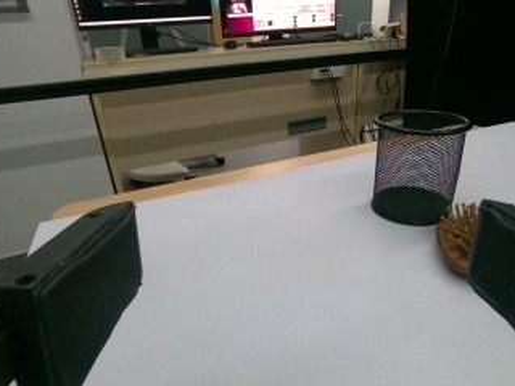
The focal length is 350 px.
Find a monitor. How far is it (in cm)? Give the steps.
Location: (251, 18)
Edge pixels: (222, 20), (335, 20)
Size in the image = 335 - 222 = 113 px
Physical size ≈ 59.3 cm
Distance = focal length × physical size / size in the image = 350 × 59.3 / 113 = 183.7 cm
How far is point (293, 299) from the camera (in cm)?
26.6
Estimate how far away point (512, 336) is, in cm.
22.2
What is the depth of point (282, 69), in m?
1.204
